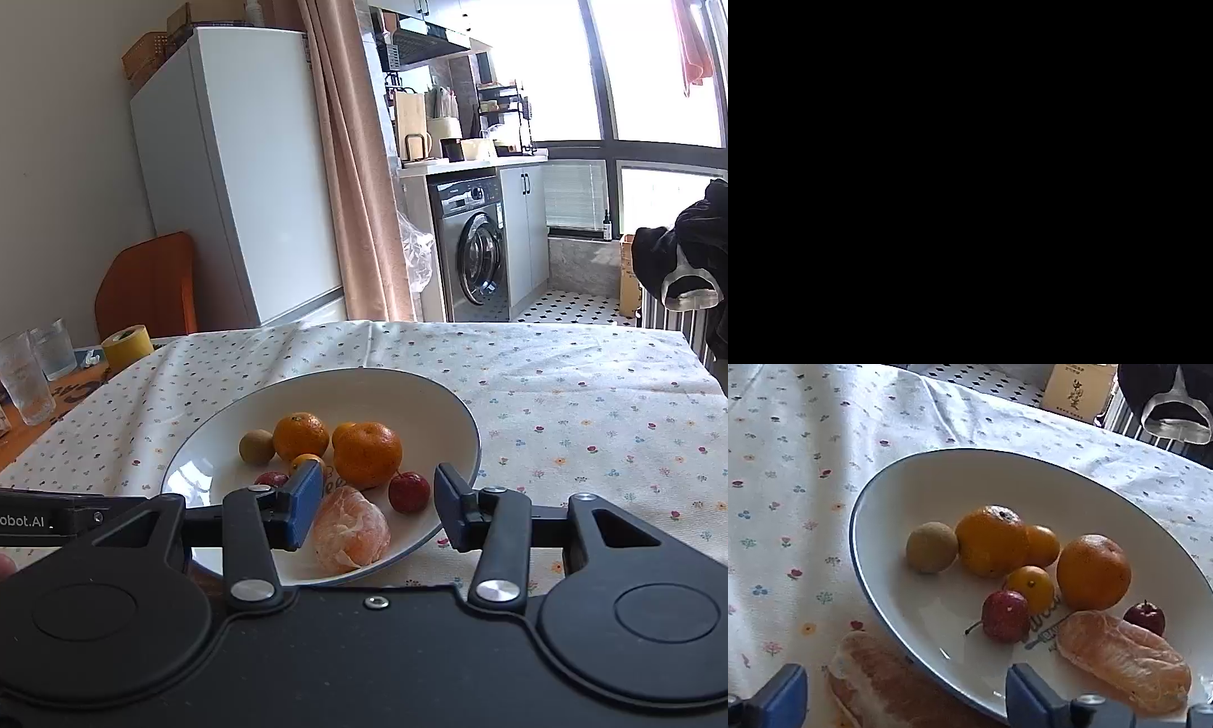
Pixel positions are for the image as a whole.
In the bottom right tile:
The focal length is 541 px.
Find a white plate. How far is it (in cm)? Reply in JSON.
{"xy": [871, 499], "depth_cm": 27.0}
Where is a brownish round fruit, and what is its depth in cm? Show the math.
Pixel: (931, 547)
Edges: (905, 548), (958, 548)
Size in the image = 958 - 905 = 53 px
True size ≈ 2.7 cm
Depth = focal length · true size / size in the image = 541 · 2.7 / 53 = 27.6 cm
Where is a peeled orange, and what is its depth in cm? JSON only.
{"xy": [1123, 660], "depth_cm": 23.5}
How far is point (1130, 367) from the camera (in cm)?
112.9
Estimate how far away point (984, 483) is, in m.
0.325
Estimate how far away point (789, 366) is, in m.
0.463
